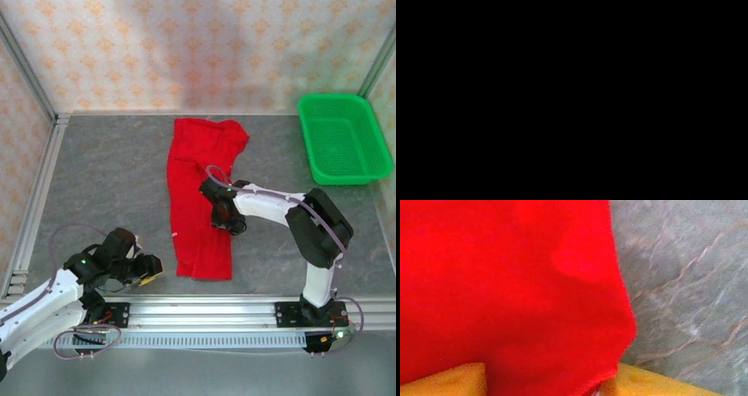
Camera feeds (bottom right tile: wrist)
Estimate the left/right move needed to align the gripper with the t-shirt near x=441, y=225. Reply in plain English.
The TCP must translate sideways to align with the t-shirt near x=441, y=225, by 2.4 centimetres left.

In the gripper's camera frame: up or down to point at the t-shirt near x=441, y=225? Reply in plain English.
For the jaws to point directly at the t-shirt near x=441, y=225, the camera frame direction is up.

